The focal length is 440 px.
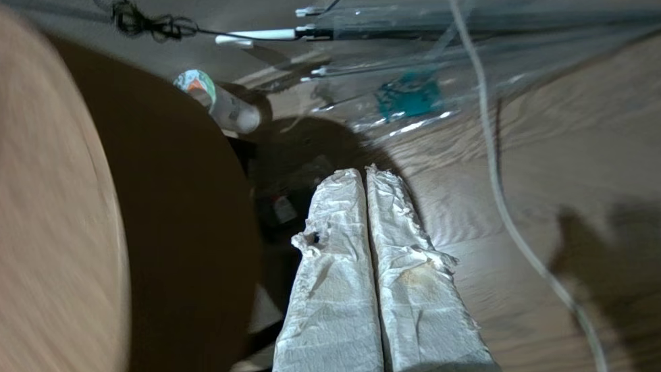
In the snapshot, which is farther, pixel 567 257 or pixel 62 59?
pixel 567 257

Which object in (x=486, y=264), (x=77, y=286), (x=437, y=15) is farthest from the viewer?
(x=486, y=264)

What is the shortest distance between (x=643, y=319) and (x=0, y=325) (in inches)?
32.55

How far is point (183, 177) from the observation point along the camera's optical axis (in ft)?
1.005

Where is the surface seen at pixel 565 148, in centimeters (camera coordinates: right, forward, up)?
(38.1, 71.0, 6.1)

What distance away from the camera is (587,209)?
69.8 centimetres

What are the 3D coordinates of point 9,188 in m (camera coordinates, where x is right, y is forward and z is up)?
(-0.202, 0.267, -0.001)

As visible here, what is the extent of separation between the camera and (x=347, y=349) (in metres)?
0.071

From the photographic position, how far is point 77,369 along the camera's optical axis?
9.49 inches

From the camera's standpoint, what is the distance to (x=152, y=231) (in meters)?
0.261

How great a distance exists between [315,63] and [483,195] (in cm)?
39.4

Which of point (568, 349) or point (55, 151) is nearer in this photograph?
point (55, 151)

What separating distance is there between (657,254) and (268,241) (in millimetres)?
660

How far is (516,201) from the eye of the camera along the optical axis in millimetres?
745

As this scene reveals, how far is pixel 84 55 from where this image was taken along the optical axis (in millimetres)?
275

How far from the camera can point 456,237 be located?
78.8 cm

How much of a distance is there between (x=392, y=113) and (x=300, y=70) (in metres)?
0.233
